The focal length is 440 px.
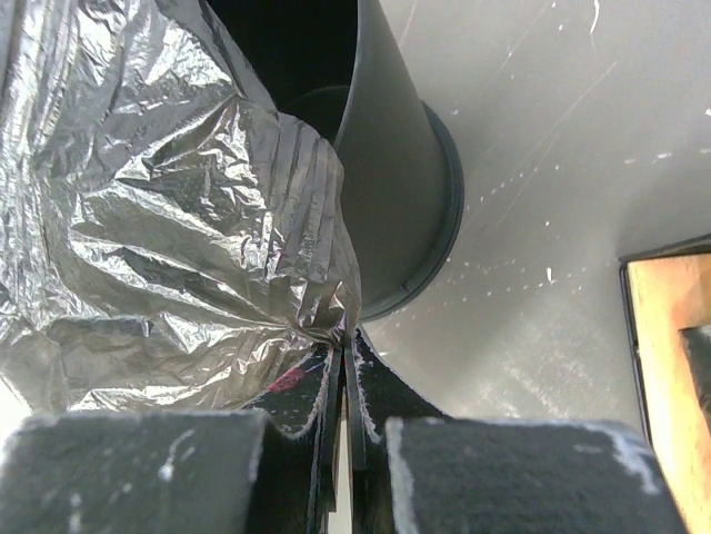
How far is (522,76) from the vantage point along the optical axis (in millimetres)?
366

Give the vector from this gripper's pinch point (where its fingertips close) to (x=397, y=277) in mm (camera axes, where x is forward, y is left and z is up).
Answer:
(199, -37, 15)

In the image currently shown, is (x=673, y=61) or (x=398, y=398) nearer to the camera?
(x=398, y=398)

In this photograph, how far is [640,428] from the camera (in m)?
0.325

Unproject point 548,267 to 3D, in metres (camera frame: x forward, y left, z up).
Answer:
(0.352, -0.156, 0.003)

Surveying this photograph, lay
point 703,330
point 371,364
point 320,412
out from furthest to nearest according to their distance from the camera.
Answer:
point 703,330
point 371,364
point 320,412

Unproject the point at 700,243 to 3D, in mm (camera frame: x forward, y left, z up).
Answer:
(287, -230, 18)

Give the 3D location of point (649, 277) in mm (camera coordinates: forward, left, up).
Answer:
(315, -215, -5)

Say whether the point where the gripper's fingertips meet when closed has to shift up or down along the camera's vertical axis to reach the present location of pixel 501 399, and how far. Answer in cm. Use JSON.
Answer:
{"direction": "down", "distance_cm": 8.6}

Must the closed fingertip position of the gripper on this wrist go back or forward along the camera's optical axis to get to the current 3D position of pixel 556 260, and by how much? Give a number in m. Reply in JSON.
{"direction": "forward", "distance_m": 0.201}

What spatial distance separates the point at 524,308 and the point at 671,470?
149 millimetres

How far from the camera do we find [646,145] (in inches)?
13.13

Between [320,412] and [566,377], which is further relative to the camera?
[566,377]

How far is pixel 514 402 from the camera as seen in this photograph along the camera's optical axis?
0.355m

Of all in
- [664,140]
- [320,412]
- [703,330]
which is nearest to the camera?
[320,412]

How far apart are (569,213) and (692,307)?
0.108 m

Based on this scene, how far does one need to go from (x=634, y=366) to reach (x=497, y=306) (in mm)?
109

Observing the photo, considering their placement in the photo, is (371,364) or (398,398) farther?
(371,364)

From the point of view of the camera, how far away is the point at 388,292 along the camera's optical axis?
36.7 cm

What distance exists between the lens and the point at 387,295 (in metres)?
0.375

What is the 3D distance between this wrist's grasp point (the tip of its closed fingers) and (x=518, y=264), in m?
0.253

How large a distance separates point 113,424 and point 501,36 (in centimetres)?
42.7

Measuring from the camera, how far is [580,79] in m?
0.351

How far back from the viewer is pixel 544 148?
0.357m

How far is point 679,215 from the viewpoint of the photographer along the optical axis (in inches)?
12.76

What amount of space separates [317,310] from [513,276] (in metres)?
0.279

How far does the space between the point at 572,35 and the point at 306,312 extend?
0.367m
